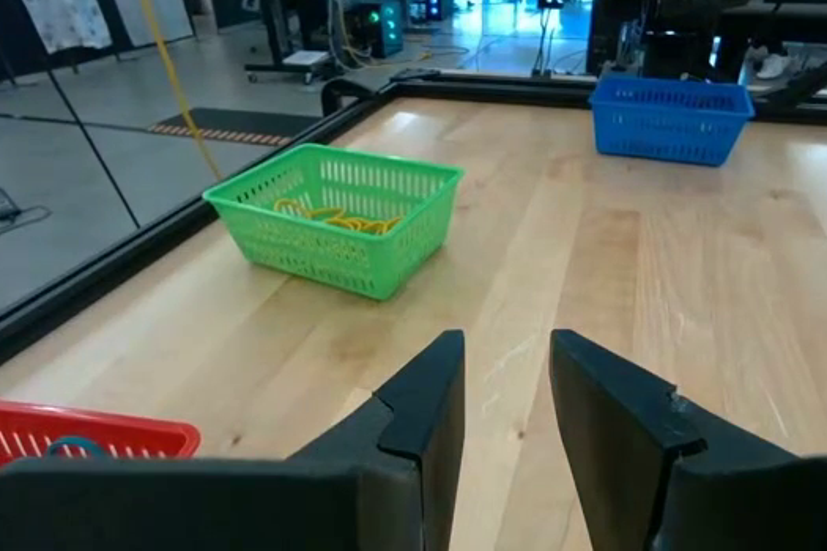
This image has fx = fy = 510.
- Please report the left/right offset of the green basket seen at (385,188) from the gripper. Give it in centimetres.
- Roughly 7 centimetres to the left.
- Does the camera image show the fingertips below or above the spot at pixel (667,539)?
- The fingertips appear above the spot at pixel (667,539) in the camera image.
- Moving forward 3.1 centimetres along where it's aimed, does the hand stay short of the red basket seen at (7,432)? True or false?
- True.
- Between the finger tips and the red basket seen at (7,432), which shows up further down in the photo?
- In the photo, the red basket seen at (7,432) appears further down.
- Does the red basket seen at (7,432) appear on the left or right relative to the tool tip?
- I'm going with left.
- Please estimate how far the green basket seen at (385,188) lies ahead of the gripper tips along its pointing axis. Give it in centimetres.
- 31 centimetres more.
